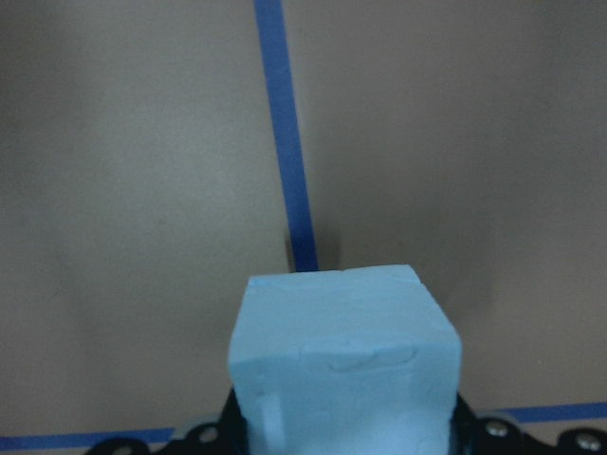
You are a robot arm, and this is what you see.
For the log: distance between point <63, 360> and point <145, 216> (cm)?

Looks like 9.4 cm.

Seen from the camera, which is farther off, point <63, 360> or point <204, 217>?

That would be point <63, 360>.

For this image, determine the depth of point <441, 174>. I need it in cm.

Approximately 17.6 cm.

Estimate the camera's range to point <145, 216>. I need it in cm.

Roughly 19.0 cm from the viewpoint.

Which sits further from the lens, point <246, 421> or point <199, 114>?

Point <199, 114> is the farther one.

What distance is point <547, 61> from the camera at (cm)?

15.9 cm.

